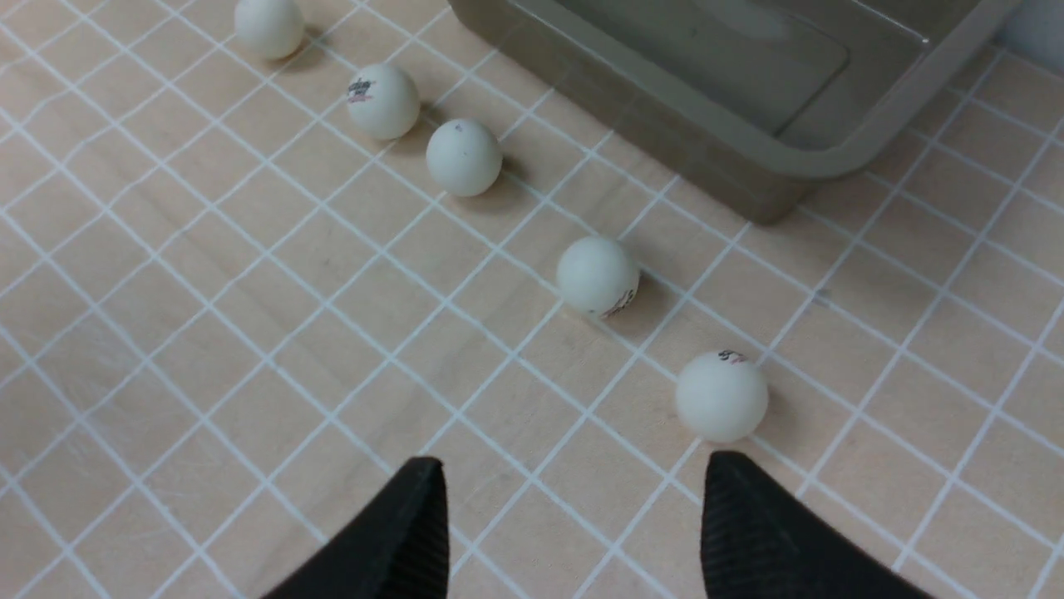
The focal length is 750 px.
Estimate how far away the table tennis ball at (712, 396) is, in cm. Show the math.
True size ≈ 3.8 cm
Edges: (676, 396), (767, 396)
Size in the image = 767 - 676 = 91 px
Distance = focal length · true size / size in the image = 750 · 3.8 / 91 = 31.3 cm
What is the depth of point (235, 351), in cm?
38.2
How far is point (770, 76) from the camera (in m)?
0.44
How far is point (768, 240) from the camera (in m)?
0.39
